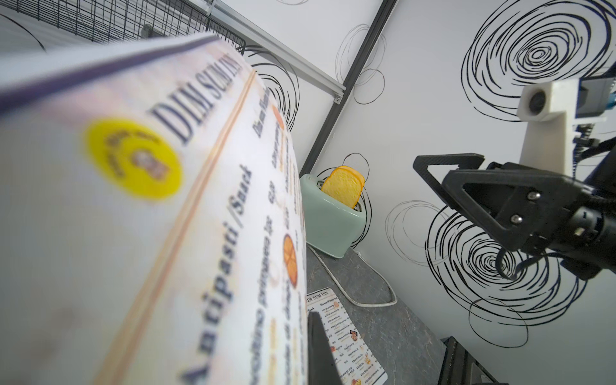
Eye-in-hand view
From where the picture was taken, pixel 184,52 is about 72mm away.
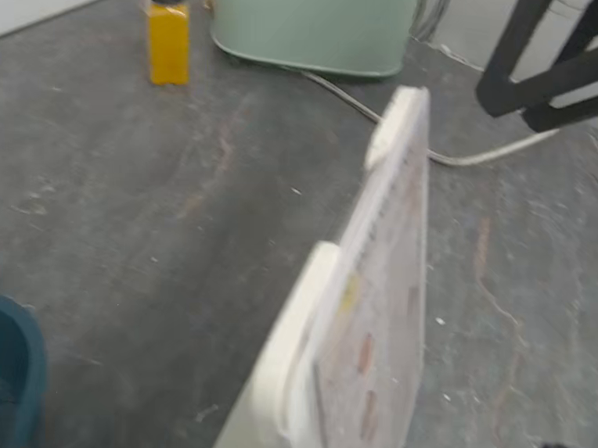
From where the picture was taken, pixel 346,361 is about 190mm away.
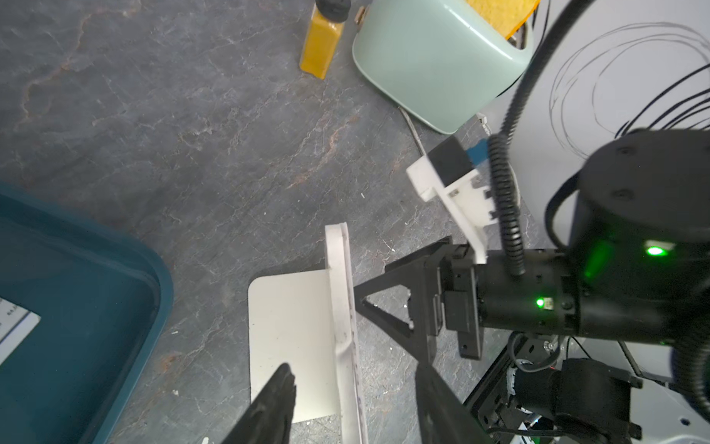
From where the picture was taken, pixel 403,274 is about 183mm away.
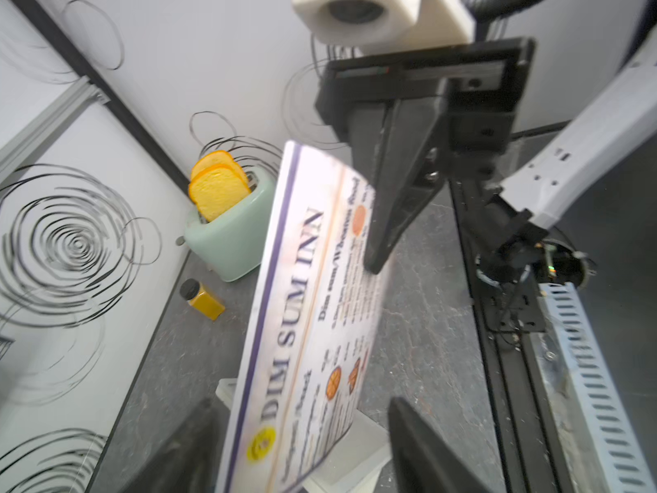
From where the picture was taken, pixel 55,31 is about 528mm away.
